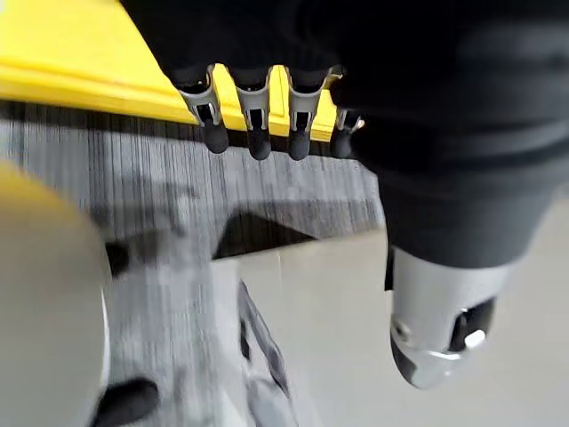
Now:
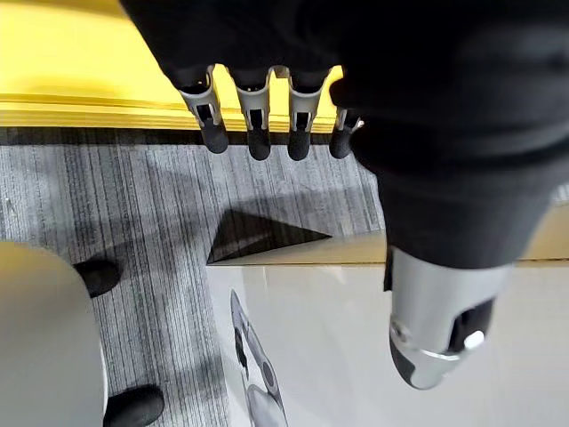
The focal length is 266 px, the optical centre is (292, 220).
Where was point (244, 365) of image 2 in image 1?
[248, 356]
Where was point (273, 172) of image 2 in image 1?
[281, 178]
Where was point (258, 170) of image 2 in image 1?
[267, 174]
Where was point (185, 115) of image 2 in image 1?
hidden
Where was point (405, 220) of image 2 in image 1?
on the gripper
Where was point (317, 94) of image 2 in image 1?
on the gripper
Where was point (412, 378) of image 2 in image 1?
on the gripper
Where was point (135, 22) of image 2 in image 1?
on the gripper
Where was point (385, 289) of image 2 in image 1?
on the gripper
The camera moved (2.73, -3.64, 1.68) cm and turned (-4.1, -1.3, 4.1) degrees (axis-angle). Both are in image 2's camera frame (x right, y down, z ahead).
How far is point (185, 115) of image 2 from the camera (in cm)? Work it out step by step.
In image 1: hidden, so can't triangulate
Estimated depth ≈ 39.8 cm
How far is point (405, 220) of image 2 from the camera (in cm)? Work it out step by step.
In image 1: it moves with the camera, so can't triangulate
Estimated depth ≈ 5.8 cm
